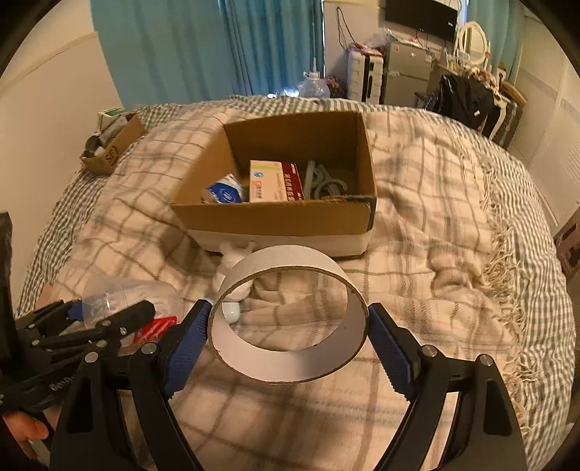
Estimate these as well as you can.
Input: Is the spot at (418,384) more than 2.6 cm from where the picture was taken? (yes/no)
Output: Yes
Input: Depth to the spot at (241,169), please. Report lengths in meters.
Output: 0.374 m
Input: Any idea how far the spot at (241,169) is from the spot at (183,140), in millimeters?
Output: 153 mm
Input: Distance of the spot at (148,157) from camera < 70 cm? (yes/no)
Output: Yes
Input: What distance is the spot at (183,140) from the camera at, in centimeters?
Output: 37.8 cm
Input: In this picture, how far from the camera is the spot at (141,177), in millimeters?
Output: 335 mm
